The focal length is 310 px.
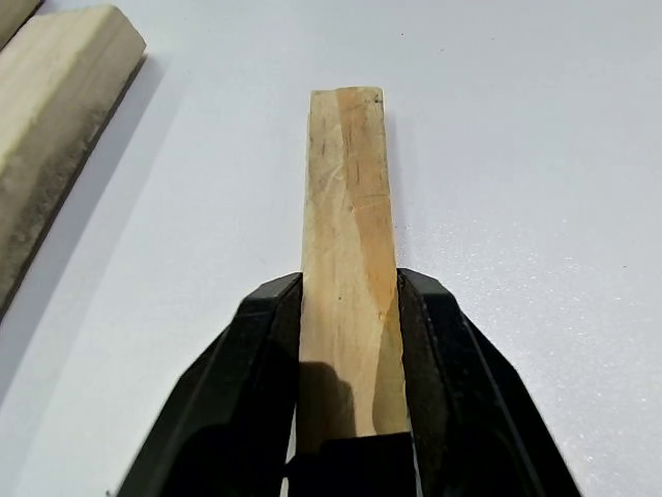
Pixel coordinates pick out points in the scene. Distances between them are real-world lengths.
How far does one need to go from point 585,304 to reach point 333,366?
3.37 inches

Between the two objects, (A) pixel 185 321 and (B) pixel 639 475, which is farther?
(A) pixel 185 321

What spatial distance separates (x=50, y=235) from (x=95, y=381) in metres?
0.07

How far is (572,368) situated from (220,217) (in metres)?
0.14

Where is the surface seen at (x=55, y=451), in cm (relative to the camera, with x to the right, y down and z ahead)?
(-9.1, 6.0, 9.8)

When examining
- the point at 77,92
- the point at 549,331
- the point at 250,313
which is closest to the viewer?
the point at 250,313

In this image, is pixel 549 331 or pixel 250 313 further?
pixel 549 331

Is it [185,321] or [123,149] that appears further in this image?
[123,149]

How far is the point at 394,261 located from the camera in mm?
99

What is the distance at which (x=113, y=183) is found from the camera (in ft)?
0.47

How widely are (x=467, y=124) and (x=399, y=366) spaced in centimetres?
11.2

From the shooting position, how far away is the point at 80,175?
149mm

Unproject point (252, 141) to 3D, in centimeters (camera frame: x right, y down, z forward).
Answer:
(-4.2, -5.7, 14.7)

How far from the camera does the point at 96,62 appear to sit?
15.5 cm

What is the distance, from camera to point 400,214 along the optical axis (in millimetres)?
126

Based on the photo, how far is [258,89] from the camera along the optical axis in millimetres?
161

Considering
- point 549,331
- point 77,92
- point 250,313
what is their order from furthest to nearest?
1. point 77,92
2. point 549,331
3. point 250,313

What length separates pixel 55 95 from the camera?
13.8 centimetres

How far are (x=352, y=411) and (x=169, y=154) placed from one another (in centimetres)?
14.1

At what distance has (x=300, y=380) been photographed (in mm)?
85

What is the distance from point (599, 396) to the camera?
0.09 metres

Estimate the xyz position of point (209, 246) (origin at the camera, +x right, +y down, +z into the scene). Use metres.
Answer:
(-0.053, -0.007, 0.126)

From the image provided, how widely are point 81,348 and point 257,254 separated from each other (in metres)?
0.07
